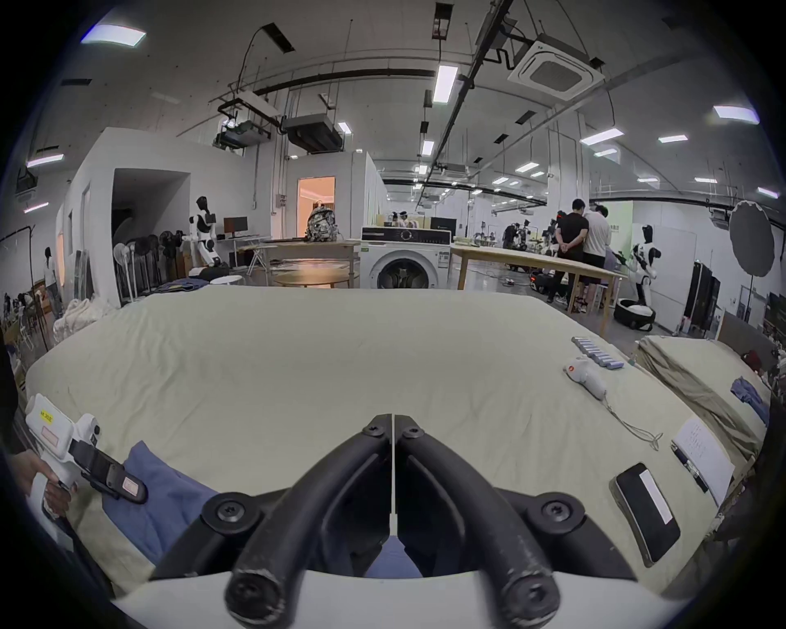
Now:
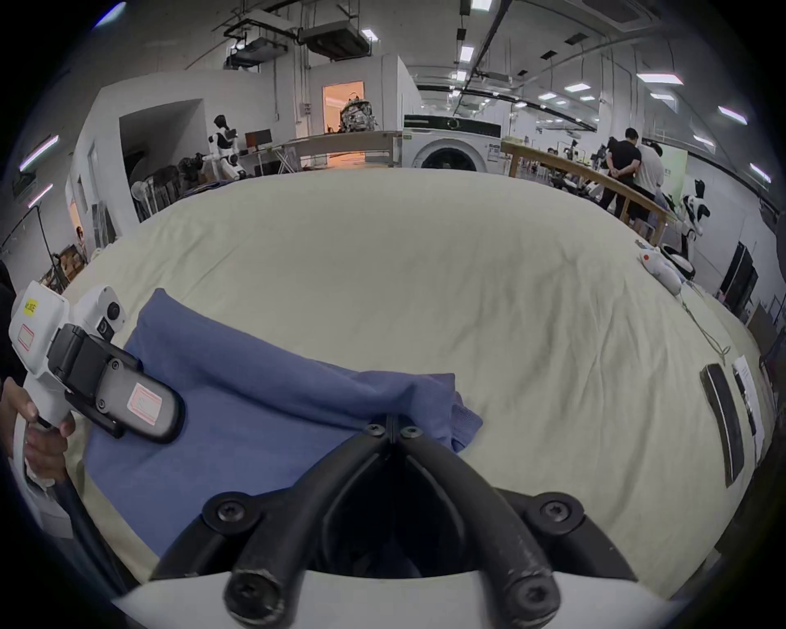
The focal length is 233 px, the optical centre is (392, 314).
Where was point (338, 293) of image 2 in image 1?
[282, 463]
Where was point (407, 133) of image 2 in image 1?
[364, 246]
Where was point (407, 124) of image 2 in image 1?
[365, 237]
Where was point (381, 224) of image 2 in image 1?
[319, 388]
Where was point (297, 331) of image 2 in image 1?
[257, 490]
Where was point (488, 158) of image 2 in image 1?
[439, 265]
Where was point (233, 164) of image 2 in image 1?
[210, 249]
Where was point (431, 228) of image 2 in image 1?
[358, 392]
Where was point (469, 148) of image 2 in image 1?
[421, 257]
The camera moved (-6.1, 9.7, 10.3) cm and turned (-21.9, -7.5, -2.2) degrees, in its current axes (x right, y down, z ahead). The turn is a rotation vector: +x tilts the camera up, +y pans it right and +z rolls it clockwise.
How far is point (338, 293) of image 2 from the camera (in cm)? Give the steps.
Same point in image 1: (282, 463)
Lens distortion: too large to triangulate
Depth ~ 19.8 cm
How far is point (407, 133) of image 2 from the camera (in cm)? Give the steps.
Same point in image 1: (364, 246)
Lens distortion: too large to triangulate
Depth ~ 110.2 cm
